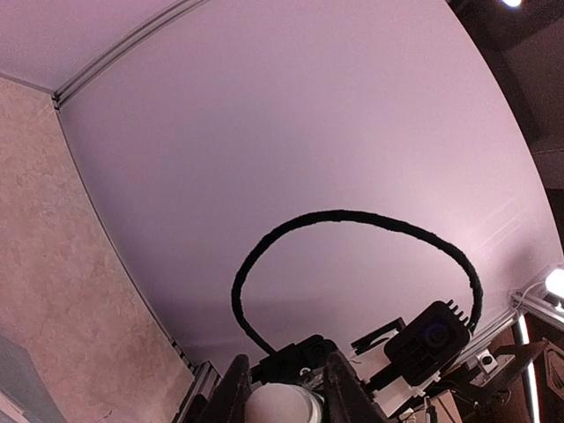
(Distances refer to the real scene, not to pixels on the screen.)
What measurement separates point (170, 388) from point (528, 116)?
3.114 metres

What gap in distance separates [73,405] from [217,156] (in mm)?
509

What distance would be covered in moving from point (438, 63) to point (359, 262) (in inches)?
18.77

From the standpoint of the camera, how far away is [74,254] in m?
0.435

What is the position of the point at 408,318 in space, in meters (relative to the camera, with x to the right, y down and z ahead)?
(0.278, 0.236, 0.626)

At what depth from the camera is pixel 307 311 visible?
631mm

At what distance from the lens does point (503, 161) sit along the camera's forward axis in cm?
59.5

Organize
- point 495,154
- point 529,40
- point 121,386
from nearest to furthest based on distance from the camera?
point 121,386 → point 495,154 → point 529,40

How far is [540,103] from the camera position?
190.0 centimetres

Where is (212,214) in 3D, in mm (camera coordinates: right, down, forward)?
(-143, 5, 623)

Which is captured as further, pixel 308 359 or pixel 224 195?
pixel 224 195

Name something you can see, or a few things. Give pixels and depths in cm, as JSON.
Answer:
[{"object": "glue stick", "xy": [282, 406], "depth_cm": 6.7}]

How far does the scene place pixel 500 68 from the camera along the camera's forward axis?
2074 millimetres

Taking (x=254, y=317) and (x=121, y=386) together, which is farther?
(x=254, y=317)

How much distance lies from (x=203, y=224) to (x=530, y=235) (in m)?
0.783

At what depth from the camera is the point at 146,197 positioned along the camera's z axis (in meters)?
0.626

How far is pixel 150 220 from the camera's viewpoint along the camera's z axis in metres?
0.628

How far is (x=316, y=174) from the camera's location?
2.008 feet
